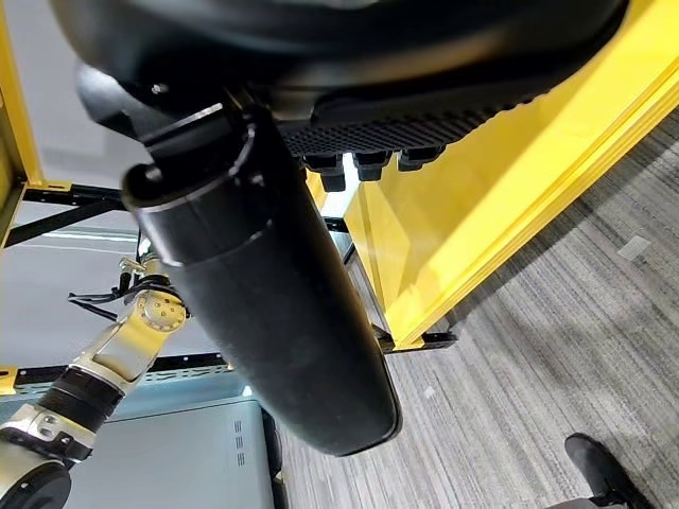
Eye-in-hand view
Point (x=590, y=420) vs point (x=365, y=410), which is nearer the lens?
point (x=365, y=410)
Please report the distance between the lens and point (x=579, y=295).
~60.9cm
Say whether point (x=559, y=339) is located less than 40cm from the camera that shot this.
no
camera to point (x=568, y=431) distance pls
~61.5cm
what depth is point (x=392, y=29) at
~4.7cm
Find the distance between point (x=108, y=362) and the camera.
~35.7cm
